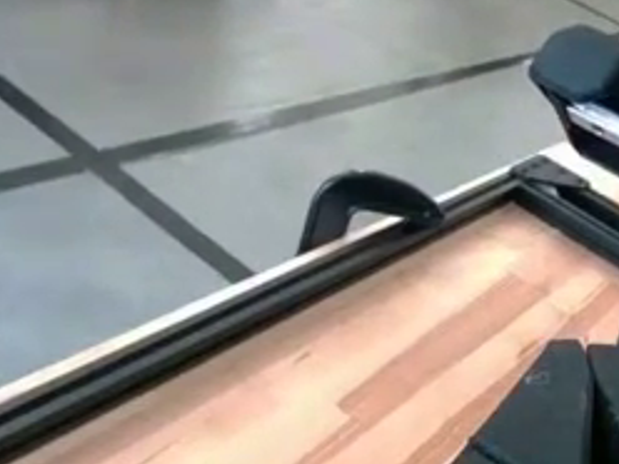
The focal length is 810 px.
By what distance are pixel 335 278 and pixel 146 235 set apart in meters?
1.50

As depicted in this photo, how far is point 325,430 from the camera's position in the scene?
18.31 inches

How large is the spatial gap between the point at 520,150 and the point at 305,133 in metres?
0.81

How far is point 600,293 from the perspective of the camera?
63.7 cm

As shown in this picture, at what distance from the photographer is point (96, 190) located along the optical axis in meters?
2.14

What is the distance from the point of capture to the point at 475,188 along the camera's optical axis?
70.8 centimetres

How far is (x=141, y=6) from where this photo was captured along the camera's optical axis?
3155 mm

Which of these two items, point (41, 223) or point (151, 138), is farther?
point (151, 138)

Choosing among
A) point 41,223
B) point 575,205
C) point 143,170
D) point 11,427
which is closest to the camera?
point 11,427

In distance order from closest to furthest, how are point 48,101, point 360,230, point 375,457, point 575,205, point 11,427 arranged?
point 11,427, point 375,457, point 360,230, point 575,205, point 48,101

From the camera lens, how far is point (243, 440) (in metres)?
0.45

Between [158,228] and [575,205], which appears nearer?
[575,205]

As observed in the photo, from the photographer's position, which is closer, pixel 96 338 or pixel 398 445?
pixel 398 445

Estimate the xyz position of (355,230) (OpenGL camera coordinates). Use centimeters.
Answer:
(3.8, 0.1, -64.8)

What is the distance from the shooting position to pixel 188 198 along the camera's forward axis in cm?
218.8

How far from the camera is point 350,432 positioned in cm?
46.6

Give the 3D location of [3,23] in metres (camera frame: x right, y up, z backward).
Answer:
(-0.908, 0.637, -2.775)

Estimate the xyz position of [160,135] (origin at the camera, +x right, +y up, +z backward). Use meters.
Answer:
(-0.395, 0.266, -2.416)

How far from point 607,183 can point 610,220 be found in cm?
8.0

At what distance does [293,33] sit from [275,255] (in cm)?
149.2

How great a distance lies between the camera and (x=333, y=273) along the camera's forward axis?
56.9cm

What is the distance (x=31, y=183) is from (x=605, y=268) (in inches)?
66.61

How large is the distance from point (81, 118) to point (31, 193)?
402 mm
